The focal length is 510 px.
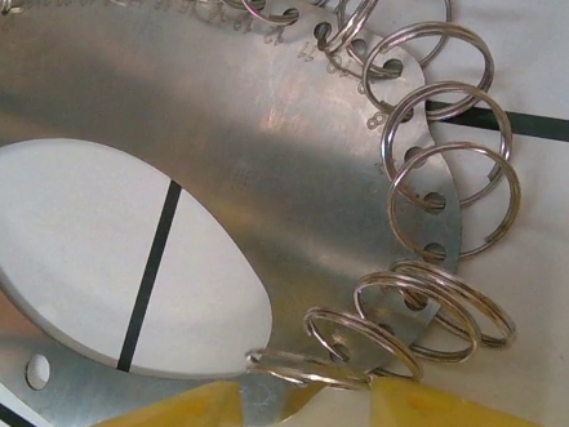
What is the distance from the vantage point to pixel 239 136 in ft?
0.392

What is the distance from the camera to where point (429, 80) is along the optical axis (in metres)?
0.102

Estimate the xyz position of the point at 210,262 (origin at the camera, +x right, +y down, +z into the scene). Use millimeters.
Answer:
(-17, 11, 117)

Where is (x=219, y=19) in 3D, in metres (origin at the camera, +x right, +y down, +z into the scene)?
(-0.016, -0.048, 0.127)

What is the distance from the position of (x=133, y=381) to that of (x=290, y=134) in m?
0.069

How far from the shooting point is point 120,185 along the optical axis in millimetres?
133

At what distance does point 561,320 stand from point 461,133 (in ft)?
0.125

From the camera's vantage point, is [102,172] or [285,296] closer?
[285,296]

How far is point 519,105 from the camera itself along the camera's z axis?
93 millimetres

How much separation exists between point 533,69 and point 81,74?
0.384 ft

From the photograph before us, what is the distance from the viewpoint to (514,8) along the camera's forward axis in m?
0.096

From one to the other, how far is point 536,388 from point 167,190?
0.295 feet

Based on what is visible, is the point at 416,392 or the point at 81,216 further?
the point at 81,216

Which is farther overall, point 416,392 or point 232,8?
point 232,8

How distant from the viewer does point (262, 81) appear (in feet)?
0.390

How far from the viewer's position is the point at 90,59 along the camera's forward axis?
5.71 inches

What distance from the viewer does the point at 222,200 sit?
0.119 meters

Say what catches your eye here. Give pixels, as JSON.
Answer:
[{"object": "keyring", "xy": [207, 123]}]
